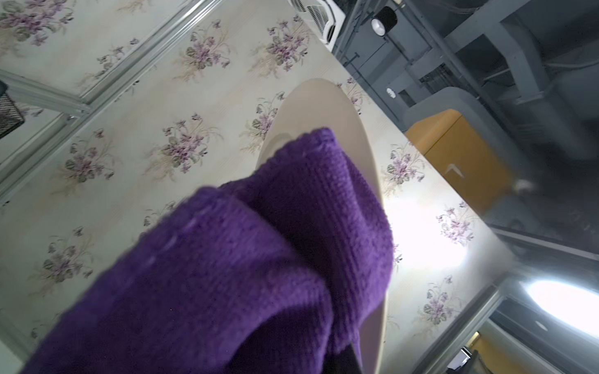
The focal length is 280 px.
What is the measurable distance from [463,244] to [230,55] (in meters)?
0.796

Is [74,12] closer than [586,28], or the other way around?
[74,12]

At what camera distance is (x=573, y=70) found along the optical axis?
1666mm

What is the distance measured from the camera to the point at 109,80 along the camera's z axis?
0.674 meters

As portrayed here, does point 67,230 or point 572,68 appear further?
point 572,68

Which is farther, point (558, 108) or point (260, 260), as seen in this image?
point (558, 108)

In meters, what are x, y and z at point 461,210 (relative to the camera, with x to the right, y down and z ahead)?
(0.456, 0.059, 0.754)

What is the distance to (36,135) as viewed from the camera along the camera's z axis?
0.657m

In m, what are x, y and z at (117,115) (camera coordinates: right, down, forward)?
(-0.452, -0.171, 0.707)

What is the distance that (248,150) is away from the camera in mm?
734

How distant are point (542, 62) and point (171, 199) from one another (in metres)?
2.556

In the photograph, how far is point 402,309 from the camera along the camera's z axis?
770 millimetres

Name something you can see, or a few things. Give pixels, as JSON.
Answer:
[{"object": "purple cloth", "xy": [225, 282]}]

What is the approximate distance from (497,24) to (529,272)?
6.017 feet

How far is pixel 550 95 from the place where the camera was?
72.91 inches

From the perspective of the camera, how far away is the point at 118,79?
2.225ft

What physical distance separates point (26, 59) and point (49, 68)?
4.3cm

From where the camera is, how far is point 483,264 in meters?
0.758
